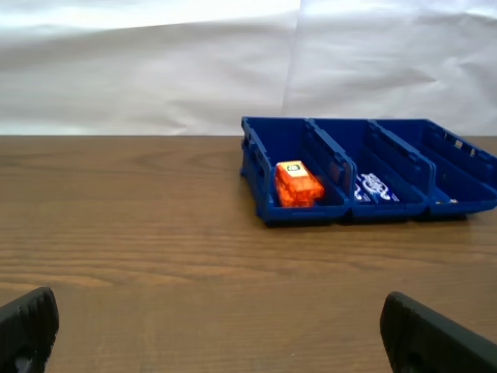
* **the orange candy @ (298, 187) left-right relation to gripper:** right
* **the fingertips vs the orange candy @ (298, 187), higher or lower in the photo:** lower
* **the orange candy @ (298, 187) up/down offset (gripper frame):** 103 mm down
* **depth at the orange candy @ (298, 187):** 398 mm
